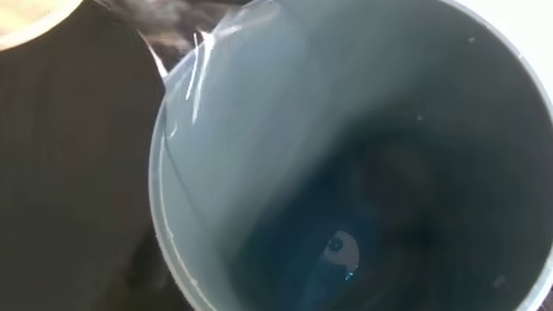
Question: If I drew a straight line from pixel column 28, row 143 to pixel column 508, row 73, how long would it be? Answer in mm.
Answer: 234 mm.

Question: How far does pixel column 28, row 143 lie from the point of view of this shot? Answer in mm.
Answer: 230 mm.

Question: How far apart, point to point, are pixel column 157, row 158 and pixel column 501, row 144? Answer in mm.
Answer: 68 mm.

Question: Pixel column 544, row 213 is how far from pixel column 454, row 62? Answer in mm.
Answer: 35 mm.

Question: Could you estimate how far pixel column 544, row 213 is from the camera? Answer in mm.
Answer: 67 mm.

